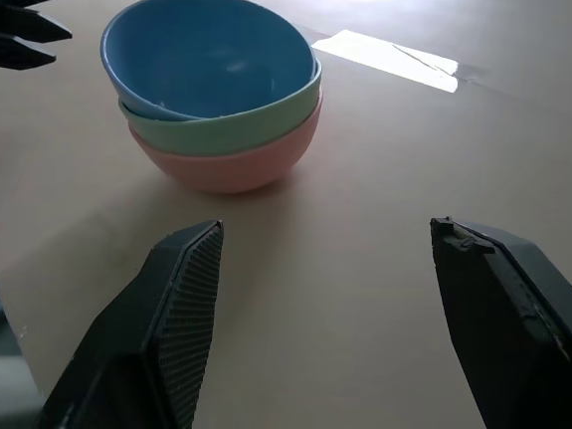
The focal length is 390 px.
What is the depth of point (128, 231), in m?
0.26
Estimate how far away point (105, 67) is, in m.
0.22
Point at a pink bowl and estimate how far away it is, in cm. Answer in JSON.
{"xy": [232, 162], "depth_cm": 22.8}
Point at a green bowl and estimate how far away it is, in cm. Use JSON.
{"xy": [239, 126], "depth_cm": 21.2}
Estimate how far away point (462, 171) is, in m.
0.28
